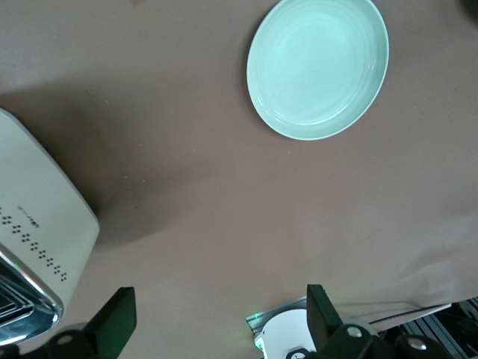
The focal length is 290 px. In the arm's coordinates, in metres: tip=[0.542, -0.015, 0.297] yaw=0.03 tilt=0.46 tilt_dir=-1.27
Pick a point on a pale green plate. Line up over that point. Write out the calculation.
Pale green plate: at (317, 61)
Going straight down, the gripper lands at: (206, 121)
Gap right in the image ≈ 0.160 m
Gap up in the image ≈ 0.077 m
Image right, in the arm's axes = (cos(yaw), sin(yaw)) = (cos(0.03), sin(0.03)) = (1.000, 0.030)
Image up, in the arm's axes = (-sin(yaw), cos(yaw)) = (-0.030, 1.000)
Move = gap right × image right + gap up × image up = 0.160 × (1.000, 0.030) + 0.077 × (-0.030, 1.000) = (0.158, 0.082) m
Target = tip + move = (0.542, -0.015) + (0.158, 0.082) = (0.700, 0.067) m
Distance to move = √(0.158² + 0.082²) = 0.178 m
Lined up before the move (within 0.02 m)? 0.178 ≥ 0.02, so no
